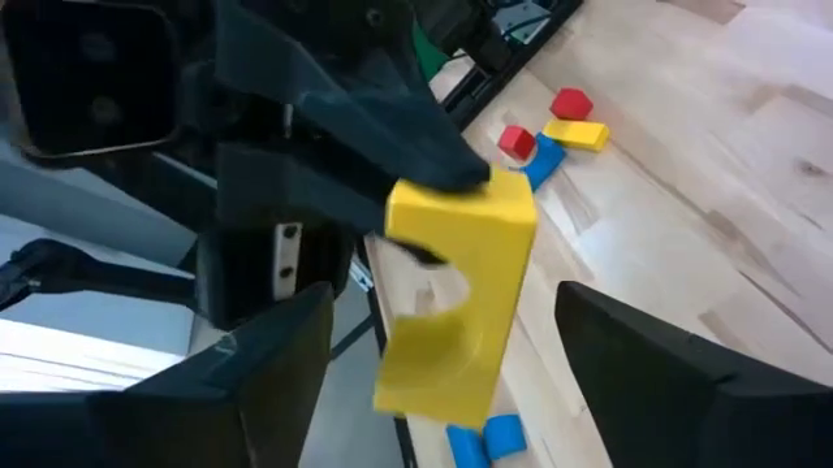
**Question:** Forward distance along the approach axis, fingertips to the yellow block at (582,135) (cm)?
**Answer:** 36.6 centimeters.

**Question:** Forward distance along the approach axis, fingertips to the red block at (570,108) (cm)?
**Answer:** 39.3 centimeters.

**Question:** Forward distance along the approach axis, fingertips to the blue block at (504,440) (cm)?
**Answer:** 19.8 centimeters.

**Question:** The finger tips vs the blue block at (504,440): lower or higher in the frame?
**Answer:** Higher.

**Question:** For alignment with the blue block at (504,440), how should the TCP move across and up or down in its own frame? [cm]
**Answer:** Right 7.0 centimeters, down 25.8 centimeters.

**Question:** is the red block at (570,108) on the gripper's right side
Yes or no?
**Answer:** Yes.

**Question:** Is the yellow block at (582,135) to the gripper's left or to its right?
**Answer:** Right.

